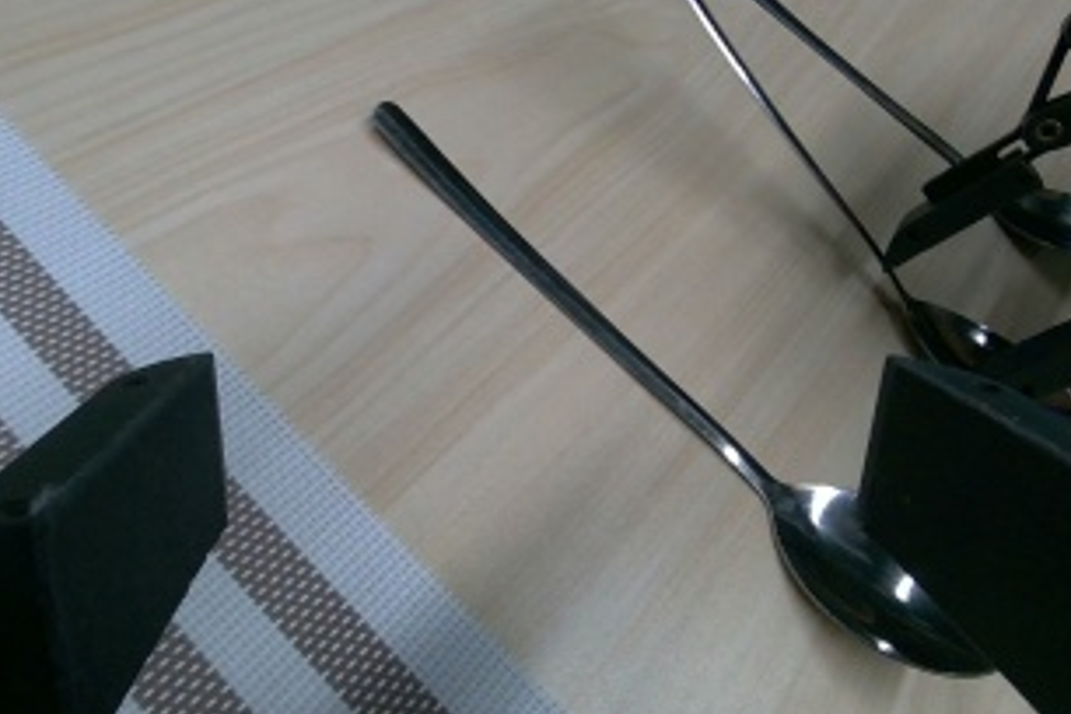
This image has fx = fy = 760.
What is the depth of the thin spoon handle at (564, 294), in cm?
18.3
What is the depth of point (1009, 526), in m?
0.074
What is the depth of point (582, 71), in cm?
23.3
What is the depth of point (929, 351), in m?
0.215
